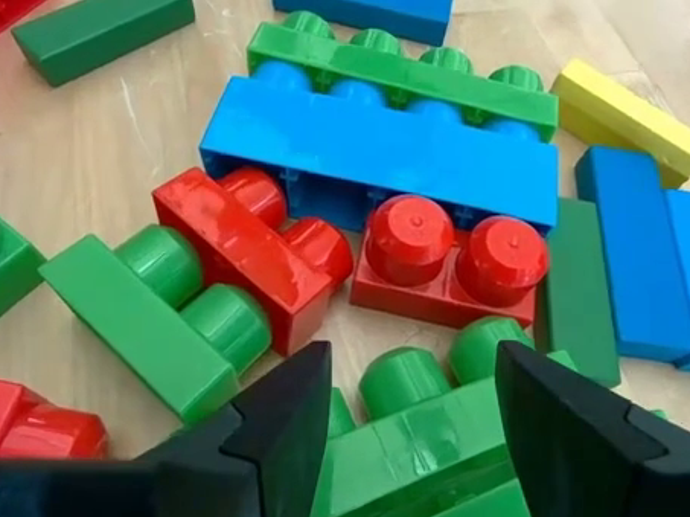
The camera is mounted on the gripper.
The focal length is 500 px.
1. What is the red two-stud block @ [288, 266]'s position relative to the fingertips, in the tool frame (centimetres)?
left: 3.5 centimetres, then up: 0.5 centimetres, then forward: 4.7 centimetres
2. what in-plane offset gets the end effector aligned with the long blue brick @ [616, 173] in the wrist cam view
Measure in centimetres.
right: 9.3 centimetres, then up: 2.3 centimetres
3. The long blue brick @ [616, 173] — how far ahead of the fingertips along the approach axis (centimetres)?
11.3 centimetres
